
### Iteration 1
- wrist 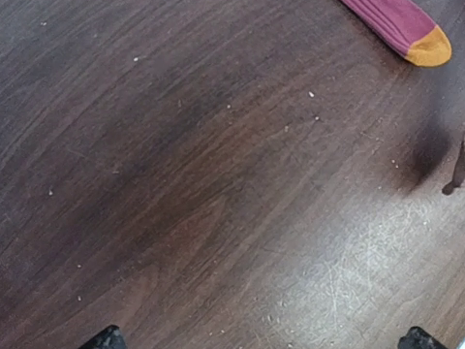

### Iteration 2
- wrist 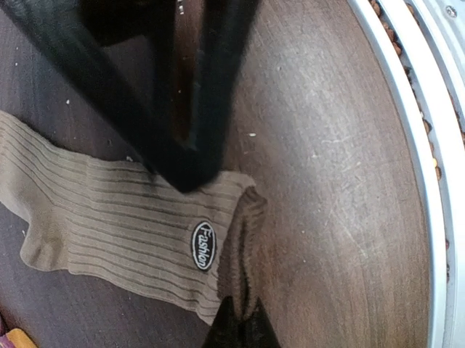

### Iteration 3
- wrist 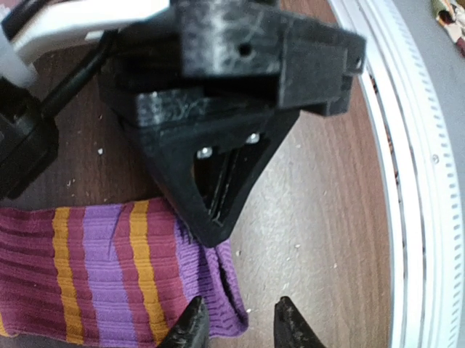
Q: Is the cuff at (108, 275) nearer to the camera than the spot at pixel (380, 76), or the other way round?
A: cuff at (108, 275)
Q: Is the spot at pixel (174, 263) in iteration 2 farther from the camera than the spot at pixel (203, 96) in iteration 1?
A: no
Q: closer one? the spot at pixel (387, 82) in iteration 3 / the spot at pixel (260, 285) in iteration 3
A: spot at pixel (260, 285) in iteration 3
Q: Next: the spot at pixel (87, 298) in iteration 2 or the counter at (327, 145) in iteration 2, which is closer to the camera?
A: counter at (327, 145) in iteration 2
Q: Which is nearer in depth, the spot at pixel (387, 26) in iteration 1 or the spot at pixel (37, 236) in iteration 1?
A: spot at pixel (37, 236) in iteration 1
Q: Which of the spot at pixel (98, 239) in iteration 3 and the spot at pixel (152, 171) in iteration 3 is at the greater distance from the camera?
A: spot at pixel (98, 239) in iteration 3
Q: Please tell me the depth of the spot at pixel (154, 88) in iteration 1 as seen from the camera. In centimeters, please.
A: 25.6
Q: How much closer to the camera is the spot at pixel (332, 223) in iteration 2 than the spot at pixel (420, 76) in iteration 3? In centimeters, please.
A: 9.3
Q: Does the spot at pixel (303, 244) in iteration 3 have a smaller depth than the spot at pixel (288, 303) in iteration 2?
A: no
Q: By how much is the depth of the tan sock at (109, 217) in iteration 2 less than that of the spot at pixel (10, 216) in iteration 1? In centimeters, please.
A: 9.6
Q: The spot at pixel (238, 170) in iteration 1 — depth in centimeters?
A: 25.2
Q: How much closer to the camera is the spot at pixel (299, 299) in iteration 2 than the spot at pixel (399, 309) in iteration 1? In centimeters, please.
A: 12.2
